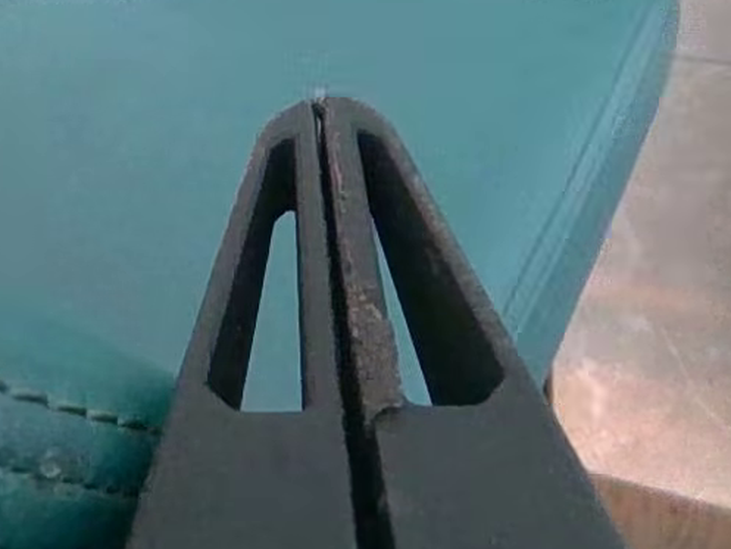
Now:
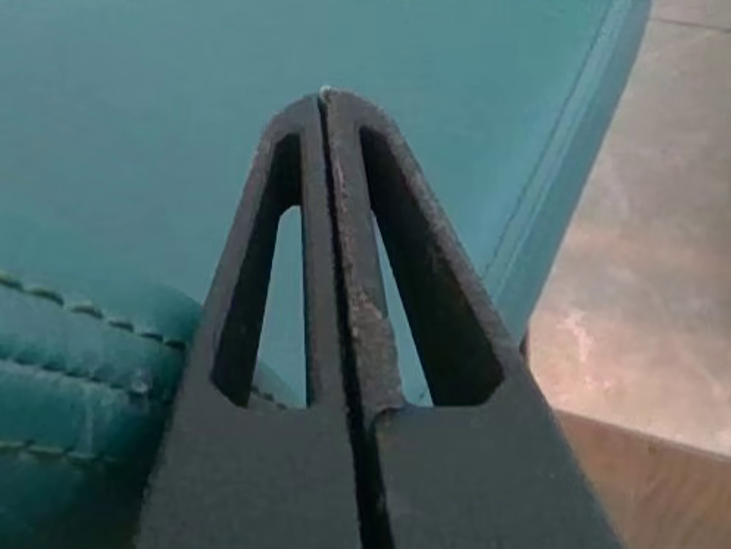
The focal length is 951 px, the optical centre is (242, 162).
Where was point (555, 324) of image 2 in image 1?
[568, 375]
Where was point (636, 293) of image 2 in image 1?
[651, 342]
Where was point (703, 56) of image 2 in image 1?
[713, 92]
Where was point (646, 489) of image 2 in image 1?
out of view
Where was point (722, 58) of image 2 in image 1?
out of view
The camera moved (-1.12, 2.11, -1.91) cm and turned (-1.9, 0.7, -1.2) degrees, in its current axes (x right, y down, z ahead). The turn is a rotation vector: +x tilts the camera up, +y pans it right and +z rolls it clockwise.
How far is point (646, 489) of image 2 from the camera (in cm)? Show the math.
In image 1: out of view, so can't triangulate
Depth by eye ≈ 79.9 cm
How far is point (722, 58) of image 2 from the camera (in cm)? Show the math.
In image 1: out of view, so can't triangulate
Depth by eye ≈ 116.7 cm
